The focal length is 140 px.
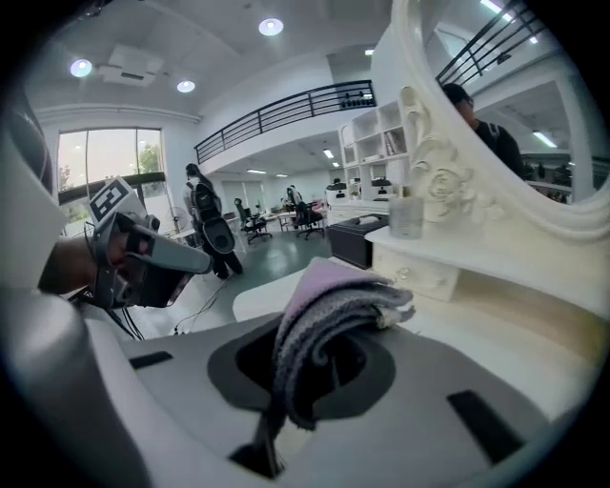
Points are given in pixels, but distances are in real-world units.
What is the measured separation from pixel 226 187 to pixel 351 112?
4.52 metres

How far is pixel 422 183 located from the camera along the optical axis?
0.805 ft

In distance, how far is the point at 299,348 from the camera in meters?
0.07

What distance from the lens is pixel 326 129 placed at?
2846mm

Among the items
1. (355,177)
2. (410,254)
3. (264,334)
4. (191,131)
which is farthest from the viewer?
(191,131)

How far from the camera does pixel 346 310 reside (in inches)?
2.71

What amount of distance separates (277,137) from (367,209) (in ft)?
10.46

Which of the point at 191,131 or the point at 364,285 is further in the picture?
the point at 191,131

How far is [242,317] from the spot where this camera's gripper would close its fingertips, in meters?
0.19

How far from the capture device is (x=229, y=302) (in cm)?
141.9

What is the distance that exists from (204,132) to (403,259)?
6.18 m

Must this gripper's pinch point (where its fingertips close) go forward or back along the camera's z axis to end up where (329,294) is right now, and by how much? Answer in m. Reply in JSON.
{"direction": "back", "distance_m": 0.031}

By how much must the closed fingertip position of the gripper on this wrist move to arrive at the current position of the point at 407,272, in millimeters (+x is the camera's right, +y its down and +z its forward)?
(192, 2, 116)

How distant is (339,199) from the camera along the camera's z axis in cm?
261.5

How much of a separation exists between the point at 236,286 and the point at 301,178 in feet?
13.34

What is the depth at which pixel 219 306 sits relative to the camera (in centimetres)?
136.2

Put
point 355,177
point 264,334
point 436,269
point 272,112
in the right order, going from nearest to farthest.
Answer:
point 264,334, point 436,269, point 355,177, point 272,112

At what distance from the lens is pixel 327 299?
7.4cm

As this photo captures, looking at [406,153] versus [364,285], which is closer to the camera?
[364,285]

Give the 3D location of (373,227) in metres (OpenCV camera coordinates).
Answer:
(0.164, -0.033, 0.319)

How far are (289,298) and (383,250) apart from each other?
0.21m

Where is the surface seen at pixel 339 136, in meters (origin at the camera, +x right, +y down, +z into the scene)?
(0.537, -1.554, 1.835)

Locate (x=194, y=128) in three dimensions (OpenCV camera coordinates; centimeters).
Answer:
(-393.2, -409.4, 364.6)

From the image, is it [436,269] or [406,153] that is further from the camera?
[406,153]

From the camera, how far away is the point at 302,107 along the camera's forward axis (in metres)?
2.82

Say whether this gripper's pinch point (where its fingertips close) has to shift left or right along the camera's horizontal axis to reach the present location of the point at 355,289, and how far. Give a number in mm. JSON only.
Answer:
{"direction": "right", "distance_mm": 36}

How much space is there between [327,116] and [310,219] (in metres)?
2.52
